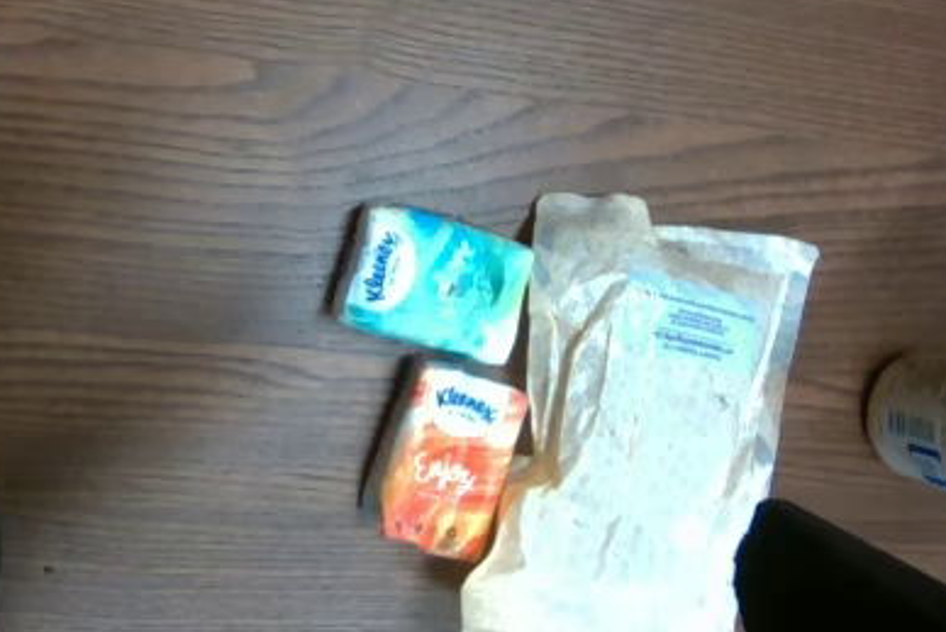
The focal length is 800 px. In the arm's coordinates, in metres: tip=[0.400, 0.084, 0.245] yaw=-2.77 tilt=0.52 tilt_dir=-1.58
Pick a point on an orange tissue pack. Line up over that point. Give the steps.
Orange tissue pack: pixel (444, 455)
Going straight down, the gripper lands at: (237, 342)
Offset right in the picture ~ 0.084 m
Offset up in the picture ~ -0.046 m
Picture right, in the arm's axes = (cos(yaw), sin(yaw)) = (cos(-2.77), sin(-2.77)) = (-0.932, -0.363)
Picture up, in the arm's axes = (-sin(yaw), cos(yaw)) = (0.363, -0.932)
Move = offset right * picture right + offset up * picture up = 0.084 * (-0.932, -0.363) + (-0.046) * (0.363, -0.932) = (-0.095, 0.012) m
Goal = tip + move = (0.400, 0.084) + (-0.095, 0.012) = (0.305, 0.096) m
Length of the move = sqrt((-0.095)**2 + 0.012**2) = 0.096 m
Lined up before the move (within 0.02 m)? 0.096 >= 0.02, so no
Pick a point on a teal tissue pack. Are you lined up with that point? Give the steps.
Teal tissue pack: pixel (435, 276)
Going straight down, the gripper lands at: (237, 342)
Offset right in the picture ~ 0.078 m
Offset up in the picture ~ 0.029 m
Picture right, in the arm's axes = (cos(yaw), sin(yaw)) = (cos(-2.77), sin(-2.77)) = (-0.932, -0.363)
Picture up, in the arm's axes = (-sin(yaw), cos(yaw)) = (0.363, -0.932)
Move = offset right * picture right + offset up * picture up = 0.078 * (-0.932, -0.363) + 0.029 * (0.363, -0.932) = (-0.062, -0.055) m
Goal = tip + move = (0.400, 0.084) + (-0.062, -0.055) = (0.338, 0.029) m
Length of the move = sqrt((-0.062)**2 + (-0.055)**2) = 0.083 m
Lined up (within 0.02 m)? 0.083 >= 0.02, so no
